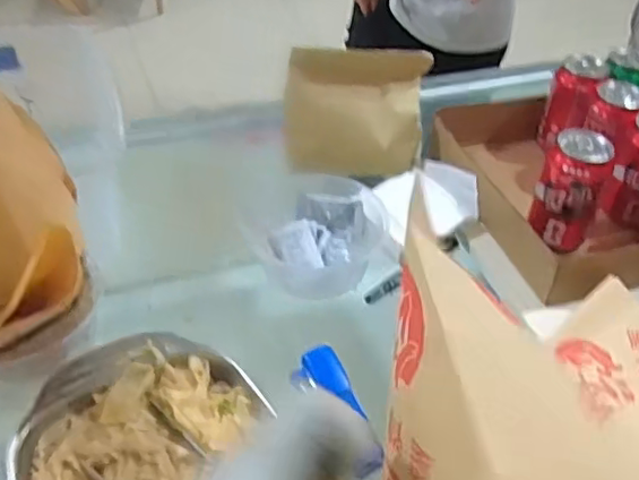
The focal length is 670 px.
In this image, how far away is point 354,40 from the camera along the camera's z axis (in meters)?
1.419

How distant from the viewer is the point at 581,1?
1.227 m

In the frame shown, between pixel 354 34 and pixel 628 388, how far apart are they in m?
1.058

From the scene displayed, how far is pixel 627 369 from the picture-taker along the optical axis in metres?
0.560

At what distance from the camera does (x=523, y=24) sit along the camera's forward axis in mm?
1318

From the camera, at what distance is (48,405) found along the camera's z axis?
19.42 inches

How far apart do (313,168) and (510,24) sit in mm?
787

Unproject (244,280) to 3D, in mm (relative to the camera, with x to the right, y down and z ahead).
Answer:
(-109, 59, 988)

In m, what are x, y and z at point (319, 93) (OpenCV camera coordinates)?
(0.001, -0.163, 0.742)

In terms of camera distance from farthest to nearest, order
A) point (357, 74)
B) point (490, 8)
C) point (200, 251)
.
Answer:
point (490, 8) → point (200, 251) → point (357, 74)

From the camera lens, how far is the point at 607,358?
1.827ft

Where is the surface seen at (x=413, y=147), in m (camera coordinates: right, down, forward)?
(0.109, -0.107, 0.765)

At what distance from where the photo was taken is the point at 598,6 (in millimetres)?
1210

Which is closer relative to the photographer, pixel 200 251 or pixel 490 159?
pixel 490 159

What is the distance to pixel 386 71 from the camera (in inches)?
29.36

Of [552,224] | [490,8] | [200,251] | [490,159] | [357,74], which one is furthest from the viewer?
[490,8]

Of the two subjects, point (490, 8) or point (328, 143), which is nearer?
point (328, 143)

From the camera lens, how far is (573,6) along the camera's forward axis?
1.240 m

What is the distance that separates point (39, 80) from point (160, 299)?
0.334 m

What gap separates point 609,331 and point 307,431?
410mm

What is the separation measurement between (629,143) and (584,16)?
66.2 centimetres

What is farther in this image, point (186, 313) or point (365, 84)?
point (186, 313)

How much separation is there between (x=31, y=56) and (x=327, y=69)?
1.154ft
